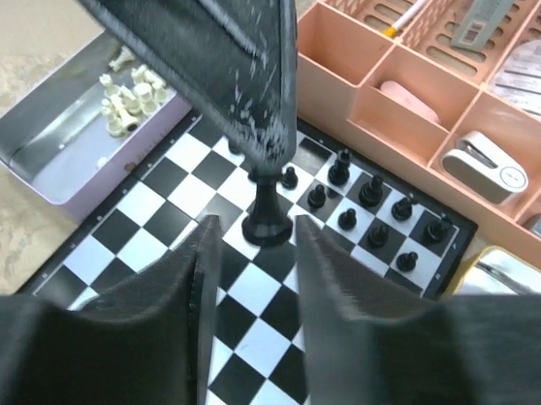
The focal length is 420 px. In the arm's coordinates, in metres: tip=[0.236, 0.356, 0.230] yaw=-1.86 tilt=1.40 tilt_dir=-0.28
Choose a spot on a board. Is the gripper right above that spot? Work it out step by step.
Board: pixel (189, 184)
Spot straight below the gripper: (257, 223)
Error right in the image ≈ -0.070 m
Error up in the image ≈ 0.120 m
Image right, in the arm's axes = (cos(yaw), sin(yaw)) = (cos(-1.86), sin(-1.86)) = (-0.285, -0.958)
Image up, in the arm's axes = (-sin(yaw), cos(yaw)) = (0.958, -0.285)
Move = error right · image right + error up · image up = -0.070 · (-0.285, -0.958) + 0.120 · (0.958, -0.285) = (0.135, 0.033) m
Target = tip + move = (0.236, 0.356) + (0.135, 0.033) = (0.371, 0.389) m
Length of the move = √(0.135² + 0.033²) = 0.139 m
Lined up (within 0.02 m)? 0.139 ≥ 0.02, so no
